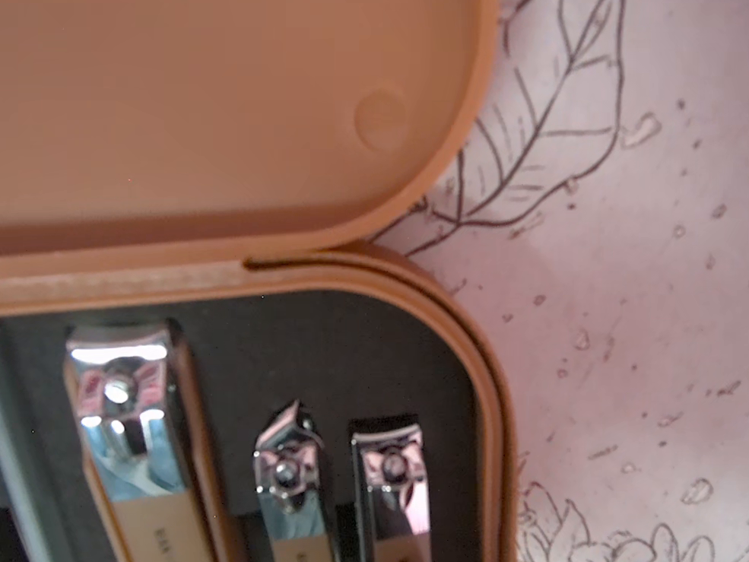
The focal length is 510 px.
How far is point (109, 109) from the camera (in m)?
0.073
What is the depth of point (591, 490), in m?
0.107
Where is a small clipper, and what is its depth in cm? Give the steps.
Location: (288, 446)
Edges: (270, 538), (330, 529)
Apparent size = √((330 - 270)² + (538 - 529)²) = 61 px
True size ≈ 1.1 cm
Distance from the camera = focal length · true size / apparent size = 510 · 1.1 / 61 = 9.2 cm
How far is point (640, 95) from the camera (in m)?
0.085
